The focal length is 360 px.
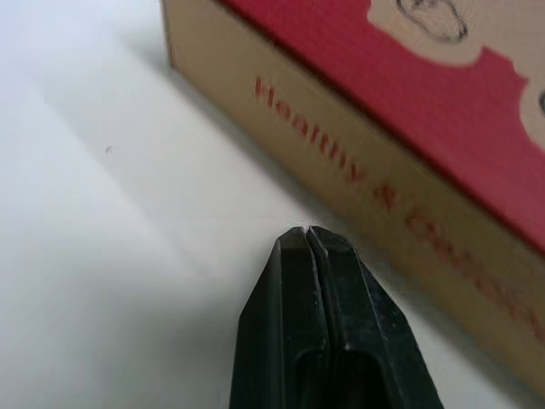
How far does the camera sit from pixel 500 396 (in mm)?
89

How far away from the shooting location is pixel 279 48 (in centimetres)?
8.6

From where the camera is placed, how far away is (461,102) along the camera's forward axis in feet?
0.236

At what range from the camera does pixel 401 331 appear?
2.39 inches

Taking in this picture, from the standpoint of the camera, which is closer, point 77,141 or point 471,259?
point 471,259

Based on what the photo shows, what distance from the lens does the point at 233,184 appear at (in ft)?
0.372

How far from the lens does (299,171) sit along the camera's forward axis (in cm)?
11.1

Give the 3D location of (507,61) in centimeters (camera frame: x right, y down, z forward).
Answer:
(4.9, -3.0, 7.3)

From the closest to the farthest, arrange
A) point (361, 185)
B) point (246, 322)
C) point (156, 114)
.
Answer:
point (246, 322) < point (361, 185) < point (156, 114)

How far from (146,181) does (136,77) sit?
46 millimetres

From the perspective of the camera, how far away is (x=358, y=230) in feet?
0.343

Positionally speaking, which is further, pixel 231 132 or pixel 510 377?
pixel 231 132

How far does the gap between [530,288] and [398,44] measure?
0.057 metres

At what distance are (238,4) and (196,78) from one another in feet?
0.144

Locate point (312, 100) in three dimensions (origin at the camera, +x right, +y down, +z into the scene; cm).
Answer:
(1.0, -2.5, 8.6)

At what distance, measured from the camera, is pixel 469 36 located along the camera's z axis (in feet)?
0.250

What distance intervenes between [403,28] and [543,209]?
47mm

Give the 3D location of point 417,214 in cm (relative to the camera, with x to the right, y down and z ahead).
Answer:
(3.3, 0.2, 8.0)

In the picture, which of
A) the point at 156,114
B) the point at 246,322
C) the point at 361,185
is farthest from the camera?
the point at 156,114

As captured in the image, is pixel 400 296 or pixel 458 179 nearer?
pixel 458 179

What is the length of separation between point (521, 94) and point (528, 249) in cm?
3.1

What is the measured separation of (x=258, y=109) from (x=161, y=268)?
5.4 centimetres

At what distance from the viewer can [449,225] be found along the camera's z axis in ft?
0.247
